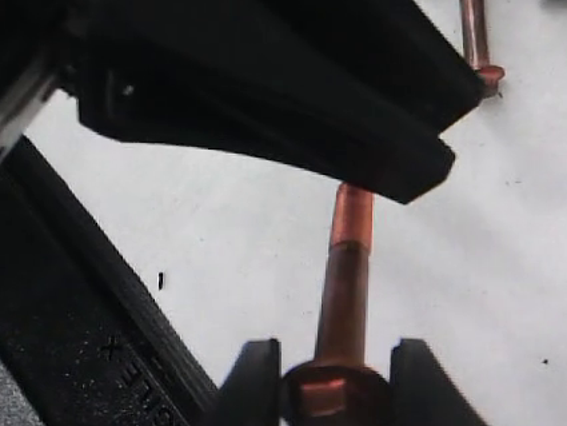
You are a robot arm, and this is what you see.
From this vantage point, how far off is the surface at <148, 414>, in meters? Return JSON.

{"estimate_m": 0.31}

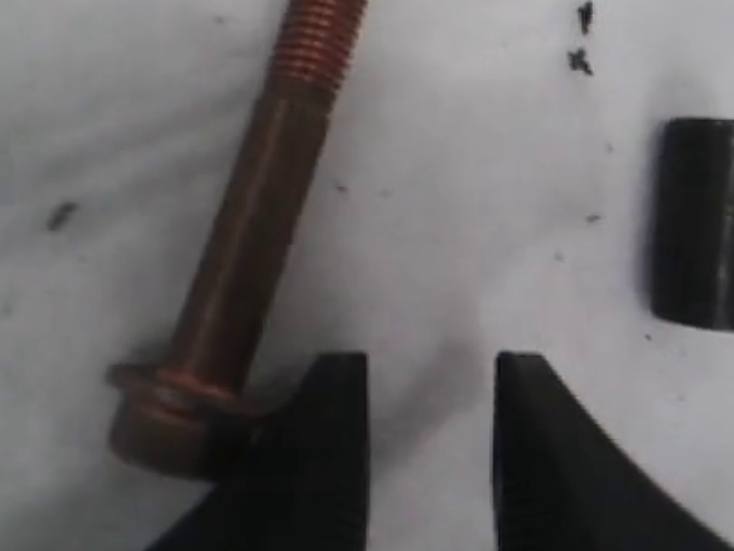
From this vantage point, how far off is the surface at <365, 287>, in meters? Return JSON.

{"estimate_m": 0.13}

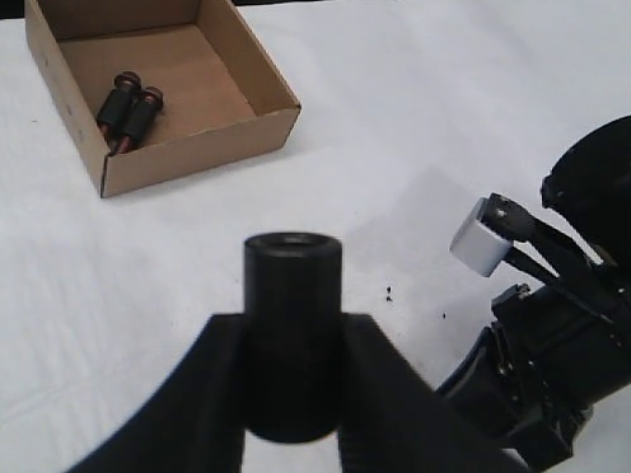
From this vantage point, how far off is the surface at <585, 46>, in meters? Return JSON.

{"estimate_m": 0.71}

